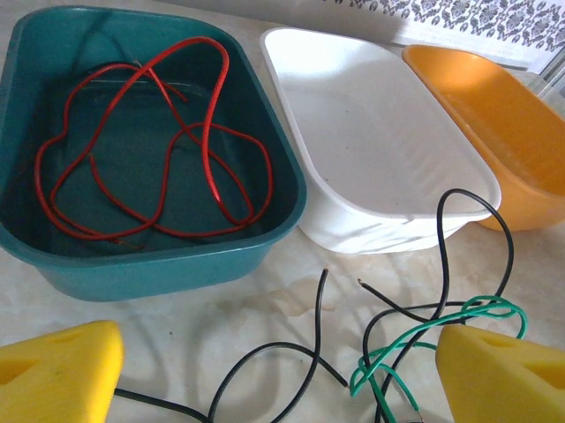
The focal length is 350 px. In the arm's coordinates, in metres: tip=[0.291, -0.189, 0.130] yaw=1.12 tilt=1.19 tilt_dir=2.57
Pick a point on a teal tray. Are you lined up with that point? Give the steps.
Teal tray: pixel (150, 269)
Going straight down, the gripper lands at: (214, 420)
Error right in the image ≈ -0.045 m
Error up in the image ≈ 0.052 m
Image right, in the arm's axes = (cos(yaw), sin(yaw)) = (cos(1.12), sin(1.12)) = (0.436, 0.900)
Image up, in the arm's axes = (-sin(yaw), cos(yaw)) = (-0.900, 0.436)
Move = error right × image right + error up × image up = -0.045 × (0.436, 0.900) + 0.052 × (-0.900, 0.436) = (-0.066, -0.018) m
Goal = tip + move = (0.291, -0.189) + (-0.066, -0.018) = (0.225, -0.207) m
Length of the move = √((-0.066)² + (-0.018)²) = 0.068 m
Lined up (within 0.02 m)? 0.068 ≥ 0.02, so no
